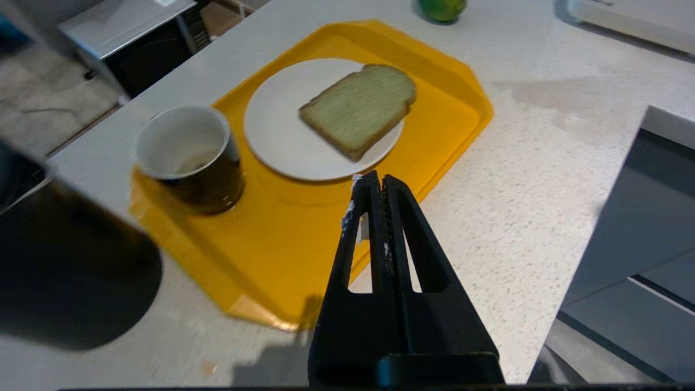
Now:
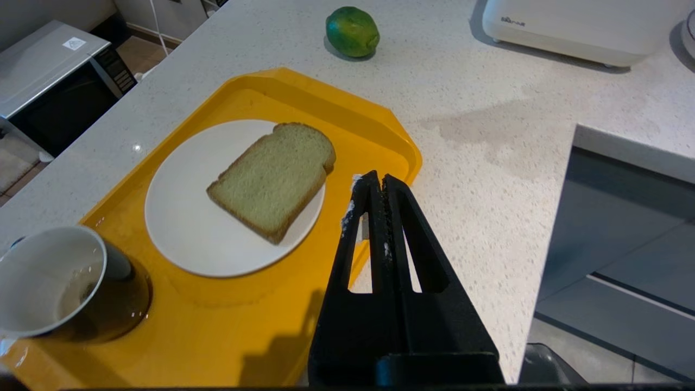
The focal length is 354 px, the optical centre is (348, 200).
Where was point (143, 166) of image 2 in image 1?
[244, 86]
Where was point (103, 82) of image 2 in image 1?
[184, 39]
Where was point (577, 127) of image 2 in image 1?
[649, 108]
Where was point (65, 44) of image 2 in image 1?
[157, 0]
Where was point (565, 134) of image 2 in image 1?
[635, 112]
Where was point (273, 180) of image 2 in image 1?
[359, 108]
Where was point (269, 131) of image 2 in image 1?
[358, 69]
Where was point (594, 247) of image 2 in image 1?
[643, 245]
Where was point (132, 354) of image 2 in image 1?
[224, 229]
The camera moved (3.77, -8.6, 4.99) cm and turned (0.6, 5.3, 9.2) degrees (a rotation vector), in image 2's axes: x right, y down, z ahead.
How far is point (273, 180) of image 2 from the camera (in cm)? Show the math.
Same point in image 1: (359, 108)
Lens distortion: small
Without the rotation = (359, 108) rotated by (-0.6, -5.3, -9.2) degrees = (312, 114)
Parallax in y = 114 - 180 = -66 px
Pixels from centre = 114 - 200 = -86 px
Depth = (focal length × move down - pixels from centre × move ahead) / parallax = (354 × (-8.6) - (-86) × 4.99) / (-66) = (-3044.4 - (-429.14)) / (-66) = -2615.26 / (-66) = 39.6 cm
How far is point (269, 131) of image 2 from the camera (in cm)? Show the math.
Same point in image 1: (358, 69)
Lens distortion: small
Without the rotation = (358, 69) rotated by (-0.6, -5.3, -9.2) degrees = (305, 75)
Parallax in y = 75 - 131 = -56 px
Pixels from centre = 75 - 200 = -125 px
Depth = (focal length × move down - pixels from centre × move ahead) / parallax = (354 × (-8.6) - (-125) × 4.99) / (-56) = (-3044.4 - (-623.75)) / (-56) = -2420.65 / (-56) = 43.2 cm
